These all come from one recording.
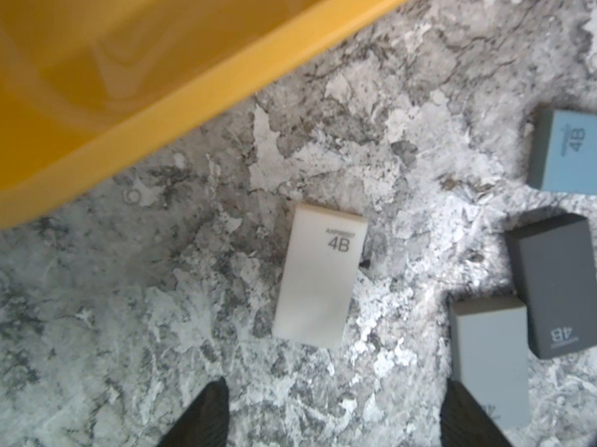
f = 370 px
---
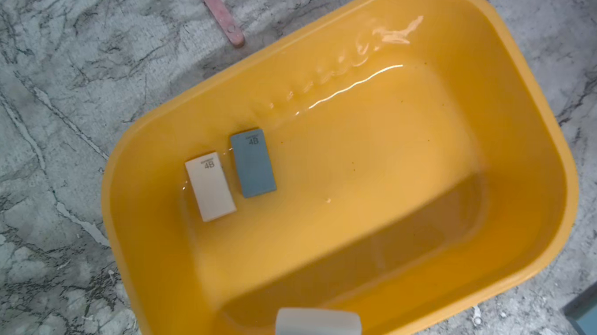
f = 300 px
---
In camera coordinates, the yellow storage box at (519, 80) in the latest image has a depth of fifteen centimetres.
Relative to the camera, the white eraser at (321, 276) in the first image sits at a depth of twelve centimetres.
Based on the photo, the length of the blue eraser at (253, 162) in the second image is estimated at five centimetres.
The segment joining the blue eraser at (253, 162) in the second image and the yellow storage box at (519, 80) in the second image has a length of sixteen centimetres.
